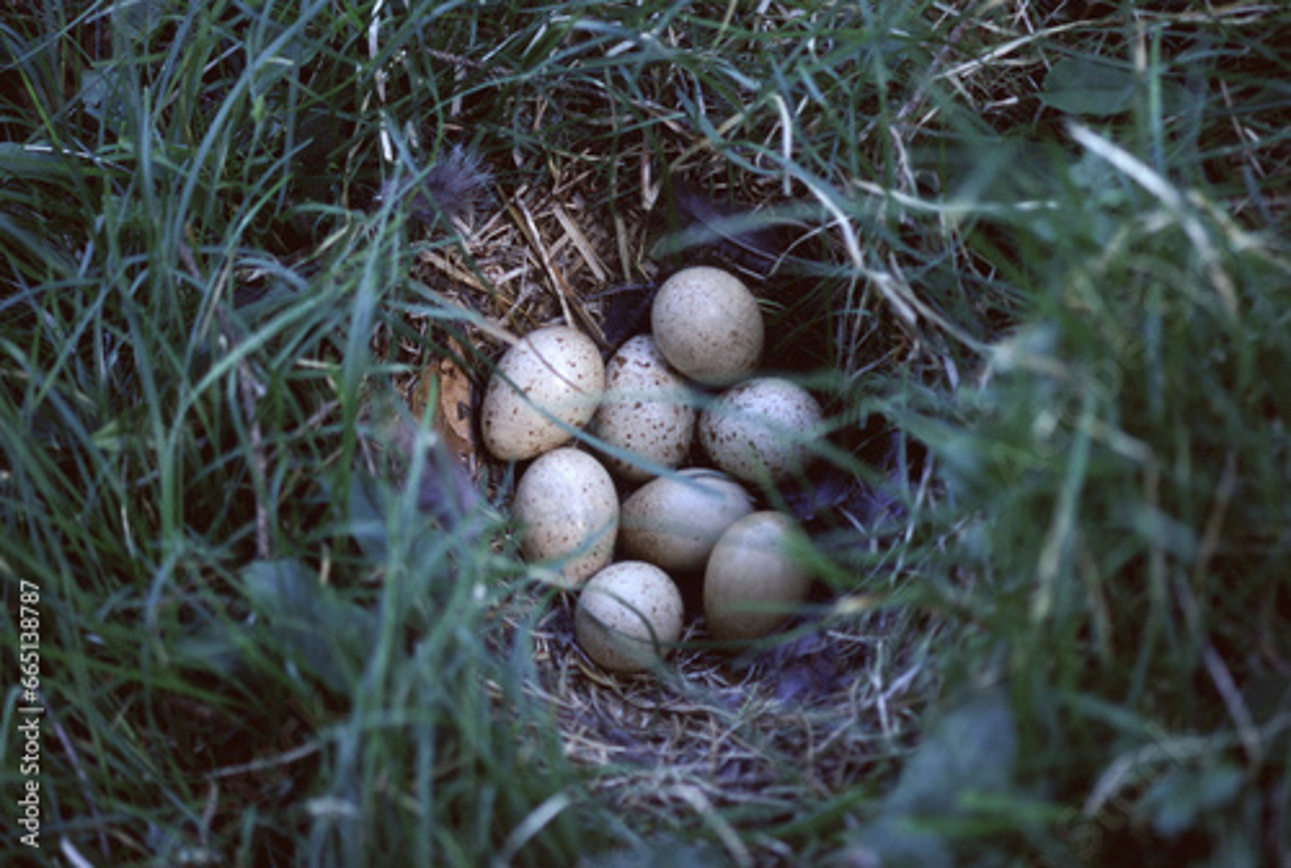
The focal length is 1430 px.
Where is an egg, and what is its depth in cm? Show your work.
Pixel: (644, 412)
Endpoints: (641, 337), (646, 479)
Size in pixels = sqrt((646 - 641)^2 + (479 - 337)^2) = 142 px
Actual size: about 3.9 cm
Distance from the camera = focal length * actual size / size in pixels = 1430 * 3.9 / 142 = 39.3 cm
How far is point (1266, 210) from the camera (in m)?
0.320
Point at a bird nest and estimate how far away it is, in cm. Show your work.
Pixel: (706, 691)
Endpoints: (520, 189), (783, 856)
Size in pixels = sqrt((783 - 520)^2 + (856 - 189)^2) = 717 px
Actual size: about 17.9 cm
Distance from the camera = focal length * actual size / size in pixels = 1430 * 17.9 / 717 = 35.7 cm
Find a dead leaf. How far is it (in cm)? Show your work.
Pixel: (450, 406)
Endpoints: (437, 360), (466, 468)
Size in pixels = sqrt((466 - 437)^2 + (468 - 360)^2) = 112 px
Actual size: about 3.0 cm
Distance from the camera = focal length * actual size / size in pixels = 1430 * 3.0 / 112 = 38.3 cm
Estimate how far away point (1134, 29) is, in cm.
34.8
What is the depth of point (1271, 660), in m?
0.269
